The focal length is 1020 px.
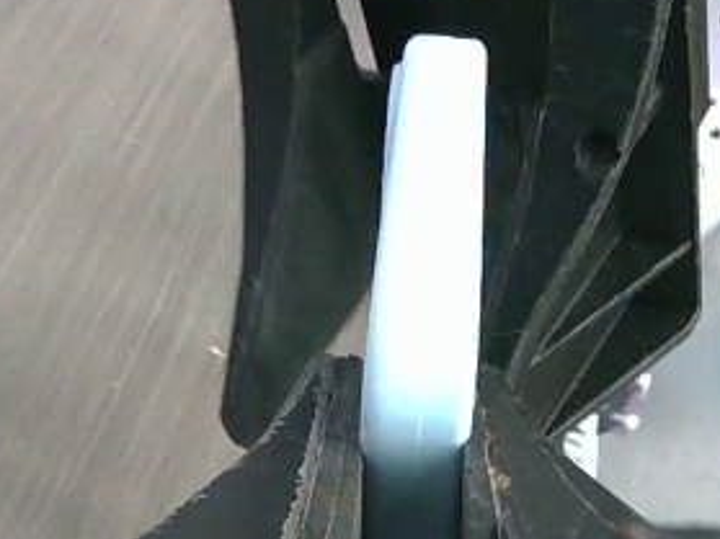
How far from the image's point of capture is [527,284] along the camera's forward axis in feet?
0.614

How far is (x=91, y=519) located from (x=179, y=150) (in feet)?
0.683

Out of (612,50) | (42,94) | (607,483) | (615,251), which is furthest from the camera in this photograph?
(607,483)

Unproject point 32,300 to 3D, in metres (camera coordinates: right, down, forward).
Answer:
(-0.147, 0.014, 0.468)

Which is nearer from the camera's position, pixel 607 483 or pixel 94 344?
pixel 94 344

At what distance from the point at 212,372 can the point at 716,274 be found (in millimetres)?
406

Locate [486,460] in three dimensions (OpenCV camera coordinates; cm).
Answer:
(1.3, 1.9, 10.1)

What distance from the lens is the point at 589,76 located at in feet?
0.586

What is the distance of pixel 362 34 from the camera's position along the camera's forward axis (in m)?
0.241

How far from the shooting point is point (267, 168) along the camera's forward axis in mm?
225

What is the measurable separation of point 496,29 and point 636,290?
64 millimetres

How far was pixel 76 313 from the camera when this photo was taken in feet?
1.558

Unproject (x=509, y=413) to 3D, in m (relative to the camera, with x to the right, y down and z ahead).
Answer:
(0.017, 0.017, 0.117)

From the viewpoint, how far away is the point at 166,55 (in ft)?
1.920

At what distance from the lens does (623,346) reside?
0.723 feet

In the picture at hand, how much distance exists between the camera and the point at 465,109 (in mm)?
131

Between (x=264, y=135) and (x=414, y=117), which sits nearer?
(x=414, y=117)

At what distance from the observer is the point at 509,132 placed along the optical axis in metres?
0.199

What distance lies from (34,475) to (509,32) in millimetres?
311

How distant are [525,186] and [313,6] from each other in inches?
2.53

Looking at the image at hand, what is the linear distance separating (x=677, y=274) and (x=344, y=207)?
7.8 cm

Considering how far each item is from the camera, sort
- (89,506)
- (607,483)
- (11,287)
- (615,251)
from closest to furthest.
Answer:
(615,251) < (89,506) < (11,287) < (607,483)
